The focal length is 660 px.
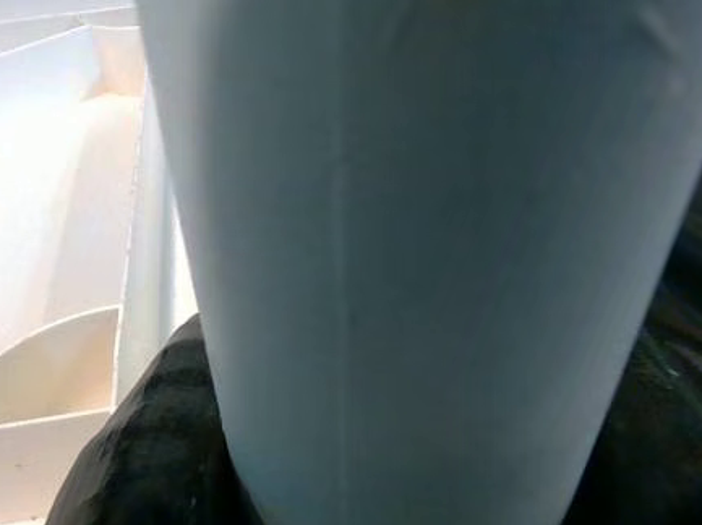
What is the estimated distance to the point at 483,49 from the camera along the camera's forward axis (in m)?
0.044

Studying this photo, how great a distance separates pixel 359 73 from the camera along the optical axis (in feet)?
0.150

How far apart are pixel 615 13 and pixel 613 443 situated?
0.122 ft

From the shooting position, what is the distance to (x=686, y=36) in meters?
0.049

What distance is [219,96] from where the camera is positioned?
0.051 metres

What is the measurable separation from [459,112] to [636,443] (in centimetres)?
3.5

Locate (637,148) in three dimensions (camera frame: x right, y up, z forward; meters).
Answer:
(0.023, 0.009, 0.052)

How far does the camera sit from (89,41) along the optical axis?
0.295 metres

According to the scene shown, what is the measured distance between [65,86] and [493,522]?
29.1 centimetres

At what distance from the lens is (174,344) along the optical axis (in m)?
0.076

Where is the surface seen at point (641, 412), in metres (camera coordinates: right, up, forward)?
(0.026, -0.014, 0.061)

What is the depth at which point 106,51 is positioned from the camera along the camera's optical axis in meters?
0.296

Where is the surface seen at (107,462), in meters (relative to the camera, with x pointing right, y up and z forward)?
(-0.022, -0.018, 0.059)

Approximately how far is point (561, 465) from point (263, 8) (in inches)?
1.77

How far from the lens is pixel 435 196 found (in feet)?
0.162

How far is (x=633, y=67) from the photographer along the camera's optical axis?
1.88 inches

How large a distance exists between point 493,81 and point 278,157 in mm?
17
